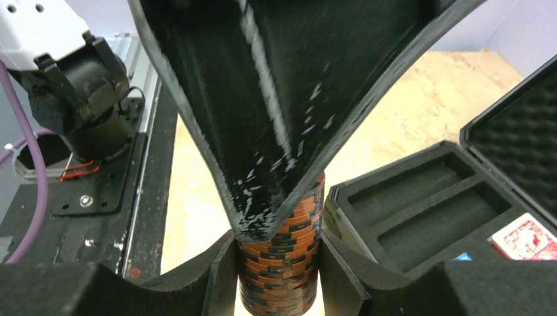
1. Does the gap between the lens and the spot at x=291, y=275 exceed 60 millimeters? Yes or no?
yes
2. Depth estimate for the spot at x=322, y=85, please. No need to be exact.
68 millimeters
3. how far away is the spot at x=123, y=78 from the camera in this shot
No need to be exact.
305 millimeters
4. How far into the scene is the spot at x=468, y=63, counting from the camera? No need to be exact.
619 millimeters
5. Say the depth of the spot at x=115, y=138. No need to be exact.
355 millimeters
